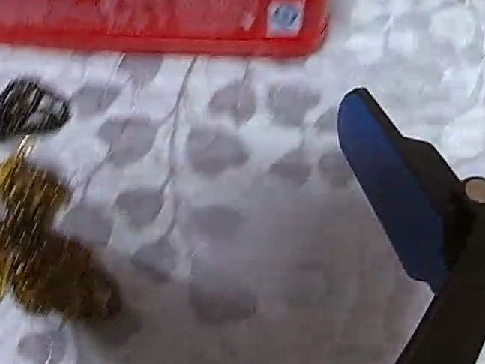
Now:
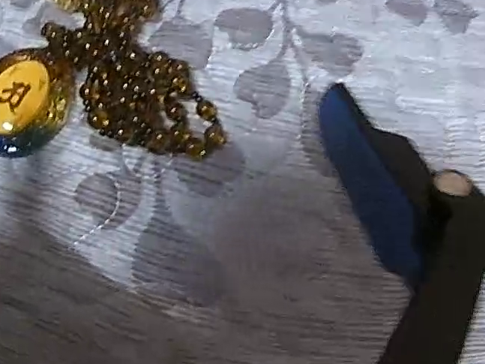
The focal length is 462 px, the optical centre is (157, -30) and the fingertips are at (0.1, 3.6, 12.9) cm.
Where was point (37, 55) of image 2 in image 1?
out of view
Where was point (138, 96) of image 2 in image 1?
[55, 275]
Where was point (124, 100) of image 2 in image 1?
[44, 278]
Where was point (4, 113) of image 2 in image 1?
out of view
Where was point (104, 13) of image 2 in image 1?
[21, 207]
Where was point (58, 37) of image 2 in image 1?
out of view
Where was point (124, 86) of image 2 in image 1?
[43, 267]
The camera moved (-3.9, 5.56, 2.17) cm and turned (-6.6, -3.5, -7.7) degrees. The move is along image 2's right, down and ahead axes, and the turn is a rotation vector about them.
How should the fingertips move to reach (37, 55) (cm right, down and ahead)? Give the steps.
In image 1: out of view, so can't triangulate
Depth by eye ≈ 15.2 cm
Right of the camera ≈ -4.1 cm
Down from the camera ≈ 2.9 cm
Offset = (right, down, depth) − fingertips = (-4.1, 2.9, 15.2) − (0.1, 3.6, 12.9) = (-4.2, -0.7, 2.3) cm
Between the fingers? no
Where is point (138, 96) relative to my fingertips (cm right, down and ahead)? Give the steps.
In image 1: (55, 275)
Lens distortion: too large to triangulate
Depth by eye ≈ 13.9 cm
Right of the camera = (x − centre x) × depth / focal length = (138 − 157) × 13.9 / 462 = -0.6 cm
Down from the camera = (y − centre y) × depth / focal length = (96 − (-30)) × 13.9 / 462 = 3.8 cm
Offset = (right, down, depth) − fingertips = (-0.6, 3.8, 13.9) − (0.1, 3.6, 12.9) = (-0.7, 0.2, 1.0) cm
Between the fingers? maybe
